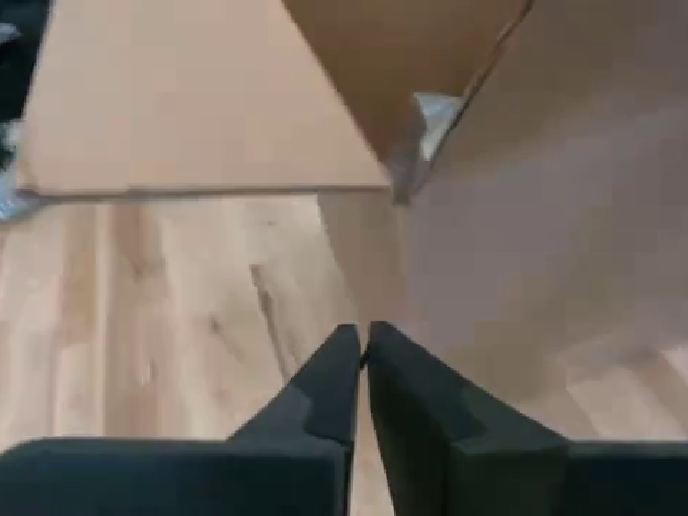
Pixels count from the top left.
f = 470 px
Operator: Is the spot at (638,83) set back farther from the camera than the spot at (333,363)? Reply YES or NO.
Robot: YES
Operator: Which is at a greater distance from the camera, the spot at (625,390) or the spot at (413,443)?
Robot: The spot at (625,390)
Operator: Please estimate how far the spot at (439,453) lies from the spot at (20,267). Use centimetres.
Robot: 65.0 centimeters
